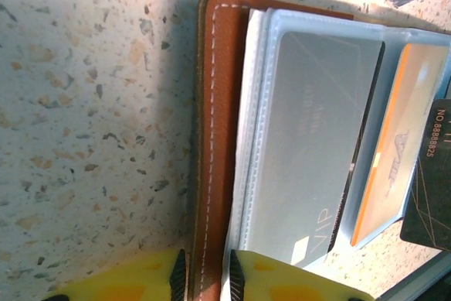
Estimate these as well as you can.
Counting pixel columns from the left edge, does the black VIP card located at x=425, y=227 come before the middle column?
No.
Which way should the camera pan to push the black VIP card located at x=425, y=227 further from the centre of the view, right or left?
Left.
